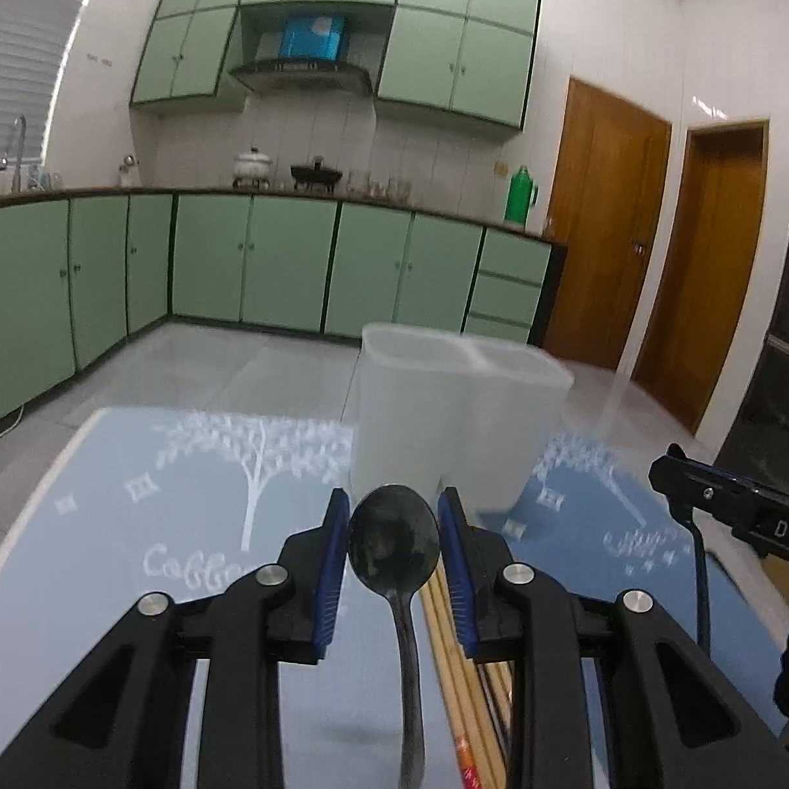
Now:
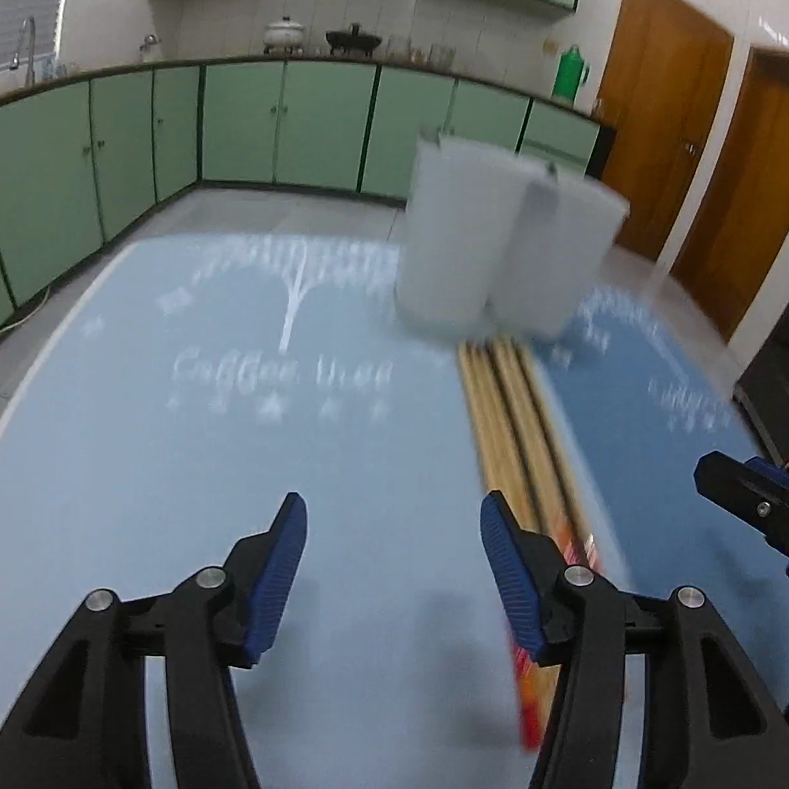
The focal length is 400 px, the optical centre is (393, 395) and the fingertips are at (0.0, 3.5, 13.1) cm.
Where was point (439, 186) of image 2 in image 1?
[385, 388]
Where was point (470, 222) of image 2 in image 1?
[413, 419]
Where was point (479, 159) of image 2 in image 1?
[421, 364]
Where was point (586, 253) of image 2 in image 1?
[535, 427]
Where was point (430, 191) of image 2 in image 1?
[372, 393]
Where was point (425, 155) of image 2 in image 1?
[369, 357]
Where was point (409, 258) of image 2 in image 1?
[358, 453]
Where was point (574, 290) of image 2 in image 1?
[526, 460]
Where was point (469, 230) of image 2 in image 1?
[412, 426]
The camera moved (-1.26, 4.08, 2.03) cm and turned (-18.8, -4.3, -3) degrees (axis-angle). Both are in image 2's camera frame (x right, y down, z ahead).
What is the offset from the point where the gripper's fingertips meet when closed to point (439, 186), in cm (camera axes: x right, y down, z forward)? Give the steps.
Match in image 1: (385, 388)
Lens distortion: too large to triangulate
Depth ≈ 21.0 cm
Right of the camera ≈ 2.7 cm
Down from the camera ≈ -12.3 cm
From the fingertips = (right, down, depth) - fingertips = (2.7, -12.3, 21.0) - (0.0, 3.5, 13.1) = (2.7, -15.8, 7.9) cm
Would closing now pinch that exact spot? no
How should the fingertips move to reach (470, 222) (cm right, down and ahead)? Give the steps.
Match in image 1: (413, 419)
Lens distortion: too large to triangulate
Depth ≈ 22.5 cm
Right of the camera ≈ 4.8 cm
Down from the camera ≈ -10.6 cm
From the fingertips = (right, down, depth) - fingertips = (4.8, -10.6, 22.5) - (0.0, 3.5, 13.1) = (4.8, -14.1, 9.4) cm
Would closing now pinch that exact spot? no
